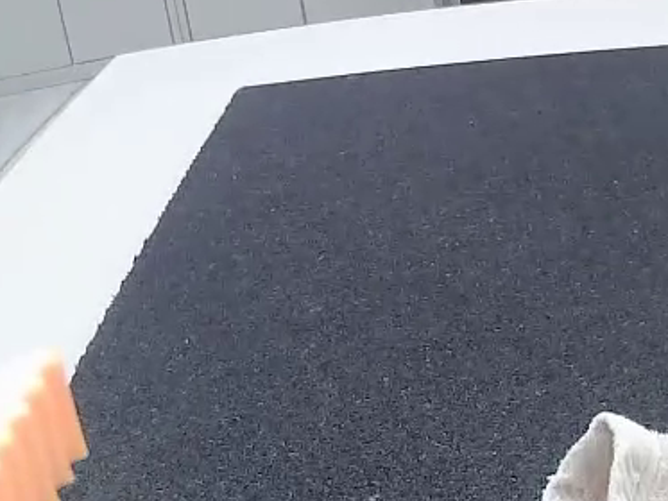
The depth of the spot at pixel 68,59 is 147.0 inches.
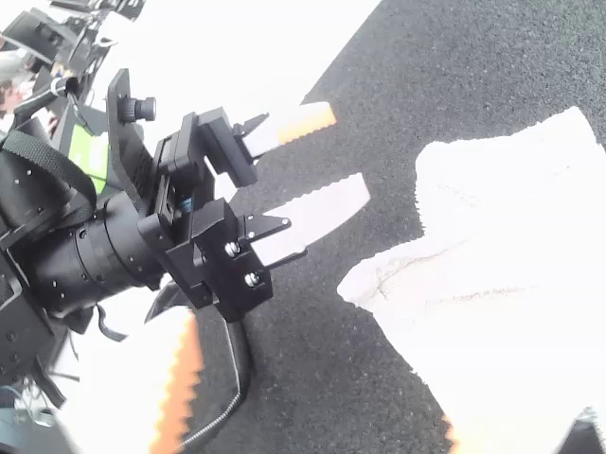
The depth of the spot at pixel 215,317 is 17.2 inches.
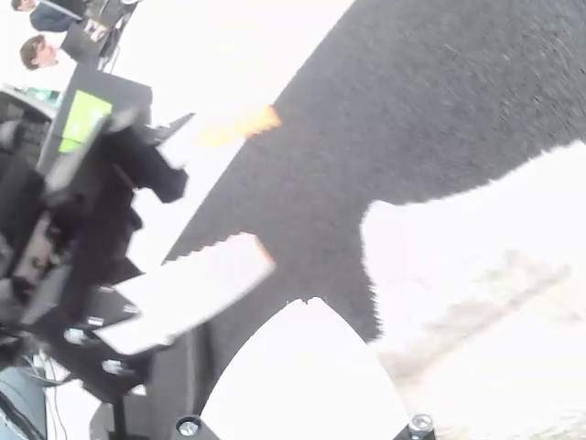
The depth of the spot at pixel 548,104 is 6.7 inches.
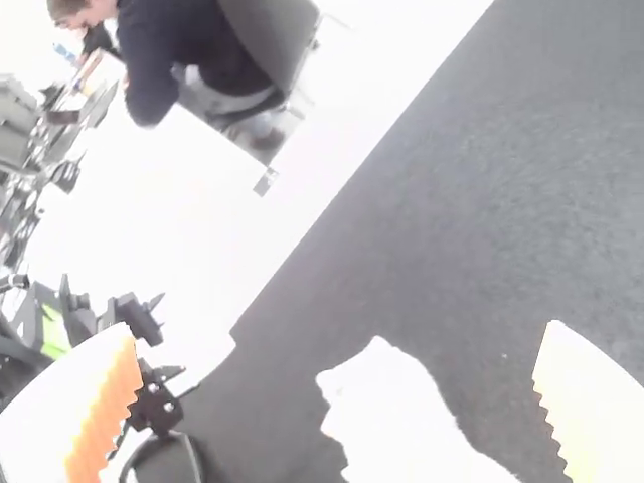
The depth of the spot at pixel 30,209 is 77.6 inches.
